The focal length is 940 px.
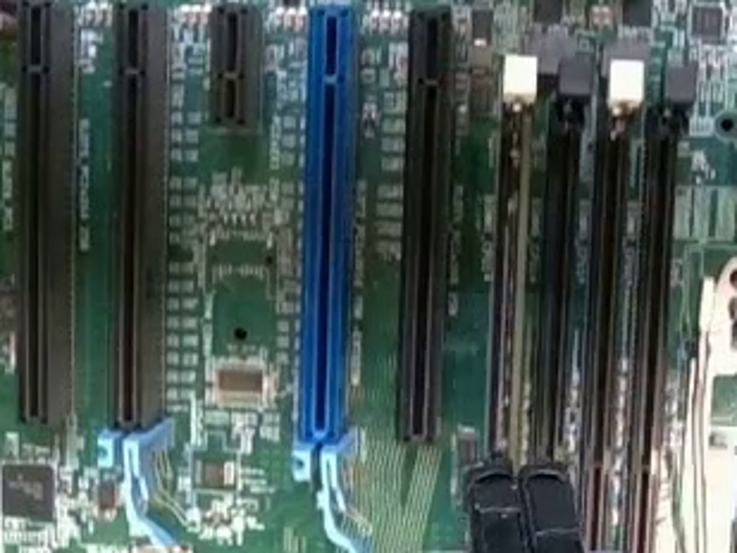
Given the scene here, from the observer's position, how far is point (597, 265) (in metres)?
0.196

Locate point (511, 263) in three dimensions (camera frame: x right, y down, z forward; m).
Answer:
(0.031, -0.003, 0.199)

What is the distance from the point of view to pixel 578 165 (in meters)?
0.193

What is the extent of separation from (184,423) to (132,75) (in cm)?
7.6

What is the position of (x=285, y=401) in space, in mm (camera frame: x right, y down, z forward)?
(-18, 27, 210)

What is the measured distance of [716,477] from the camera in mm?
200

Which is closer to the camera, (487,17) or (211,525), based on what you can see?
(487,17)

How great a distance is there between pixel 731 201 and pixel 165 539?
5.46 inches

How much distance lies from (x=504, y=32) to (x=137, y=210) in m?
0.086

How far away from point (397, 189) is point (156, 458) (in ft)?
0.260

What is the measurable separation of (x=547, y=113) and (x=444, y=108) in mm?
22

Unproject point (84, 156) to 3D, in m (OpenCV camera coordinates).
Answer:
(-0.061, -0.026, 0.207)

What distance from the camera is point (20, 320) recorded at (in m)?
0.205

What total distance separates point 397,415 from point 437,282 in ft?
0.099

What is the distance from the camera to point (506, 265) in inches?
7.84

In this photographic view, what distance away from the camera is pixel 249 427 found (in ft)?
0.693

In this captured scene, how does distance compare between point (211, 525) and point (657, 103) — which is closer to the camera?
point (657, 103)

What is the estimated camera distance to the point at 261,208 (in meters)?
0.205

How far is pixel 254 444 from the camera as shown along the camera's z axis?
0.694ft

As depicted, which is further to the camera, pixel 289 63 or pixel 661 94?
pixel 289 63

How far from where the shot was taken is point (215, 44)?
7.64 inches
